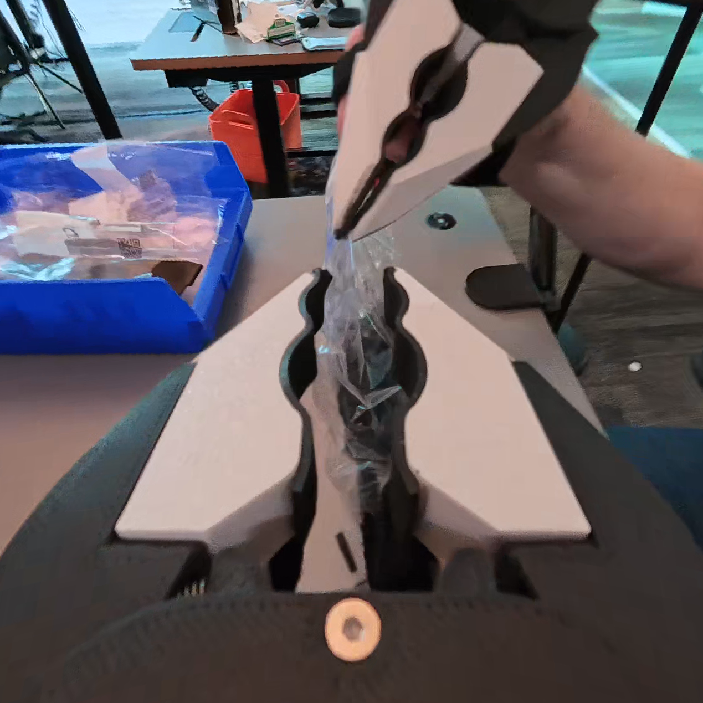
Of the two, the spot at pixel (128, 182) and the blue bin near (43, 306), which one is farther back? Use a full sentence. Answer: In terms of distance to the camera, between the spot at pixel (128, 182) and the blue bin near (43, 306) the larger belongs to the spot at pixel (128, 182).
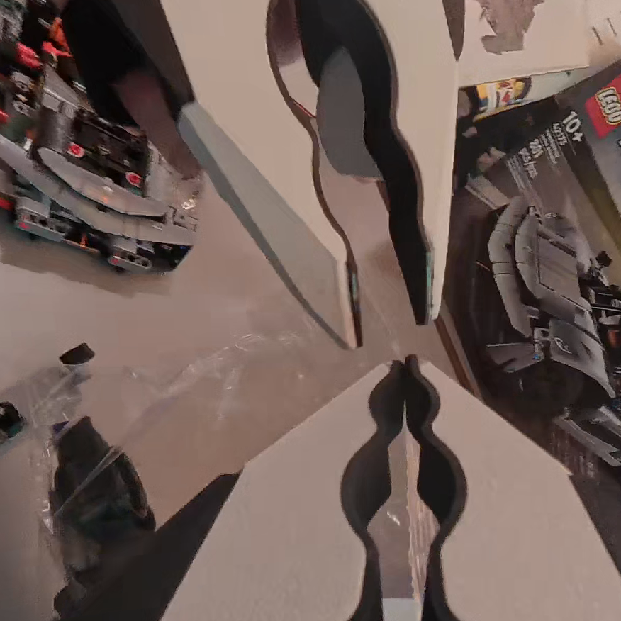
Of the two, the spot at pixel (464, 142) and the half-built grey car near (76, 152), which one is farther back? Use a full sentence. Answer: In terms of distance to the camera, between the spot at pixel (464, 142) and the half-built grey car near (76, 152) the larger belongs to the spot at pixel (464, 142).
